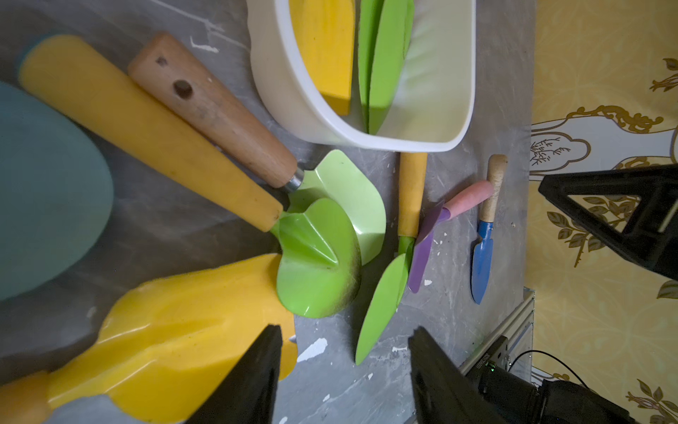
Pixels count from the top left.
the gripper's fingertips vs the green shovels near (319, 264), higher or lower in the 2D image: Lower.
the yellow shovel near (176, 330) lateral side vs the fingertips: Left.
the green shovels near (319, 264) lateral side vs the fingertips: Left.
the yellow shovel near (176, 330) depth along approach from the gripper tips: 2 cm.
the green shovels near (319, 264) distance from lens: 15 cm.
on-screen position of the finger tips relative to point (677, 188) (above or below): Below.
